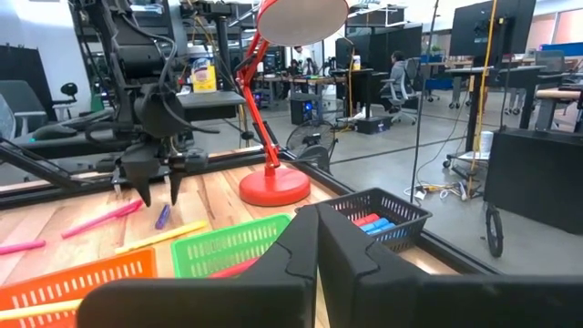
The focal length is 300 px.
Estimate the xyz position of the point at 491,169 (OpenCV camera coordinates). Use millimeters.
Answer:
(1431, 29, 2083)

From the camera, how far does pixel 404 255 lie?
1.307 feet

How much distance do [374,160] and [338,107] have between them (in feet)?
7.182

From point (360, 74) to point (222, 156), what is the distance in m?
4.059

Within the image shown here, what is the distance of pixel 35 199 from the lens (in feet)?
2.070

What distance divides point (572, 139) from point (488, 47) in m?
0.798

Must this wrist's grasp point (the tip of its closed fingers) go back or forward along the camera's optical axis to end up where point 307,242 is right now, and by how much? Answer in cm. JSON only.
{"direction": "back", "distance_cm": 3.6}

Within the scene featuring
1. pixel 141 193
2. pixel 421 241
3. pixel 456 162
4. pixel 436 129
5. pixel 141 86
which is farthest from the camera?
pixel 436 129

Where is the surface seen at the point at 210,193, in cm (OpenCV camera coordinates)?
(-17.1, 6.0, 63.9)

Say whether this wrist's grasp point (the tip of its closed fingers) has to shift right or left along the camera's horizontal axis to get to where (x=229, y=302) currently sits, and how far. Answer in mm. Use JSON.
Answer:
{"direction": "left", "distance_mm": 18}

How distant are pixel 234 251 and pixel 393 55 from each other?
15.160 feet

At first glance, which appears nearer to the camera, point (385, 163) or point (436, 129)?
point (385, 163)

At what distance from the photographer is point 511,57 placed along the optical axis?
2054 mm

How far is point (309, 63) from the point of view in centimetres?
479.0

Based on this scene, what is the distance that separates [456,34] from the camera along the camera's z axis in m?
2.385

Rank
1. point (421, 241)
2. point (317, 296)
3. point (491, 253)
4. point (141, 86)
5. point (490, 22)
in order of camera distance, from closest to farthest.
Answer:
1. point (317, 296)
2. point (421, 241)
3. point (141, 86)
4. point (491, 253)
5. point (490, 22)

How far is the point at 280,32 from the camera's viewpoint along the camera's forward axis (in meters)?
0.423

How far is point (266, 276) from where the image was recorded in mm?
57

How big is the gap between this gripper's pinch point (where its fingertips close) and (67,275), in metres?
0.327

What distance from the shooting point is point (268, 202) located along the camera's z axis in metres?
0.565

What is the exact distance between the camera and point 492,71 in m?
2.190

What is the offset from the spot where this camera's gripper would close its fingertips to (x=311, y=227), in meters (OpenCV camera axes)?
(-0.005, -0.001, -0.026)

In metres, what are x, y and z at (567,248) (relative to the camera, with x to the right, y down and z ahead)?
(1.551, 0.461, 1.641)

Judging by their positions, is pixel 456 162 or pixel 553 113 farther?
pixel 456 162

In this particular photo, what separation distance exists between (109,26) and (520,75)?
2.733 meters

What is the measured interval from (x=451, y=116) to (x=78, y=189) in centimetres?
511.8

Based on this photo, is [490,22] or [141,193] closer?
[141,193]
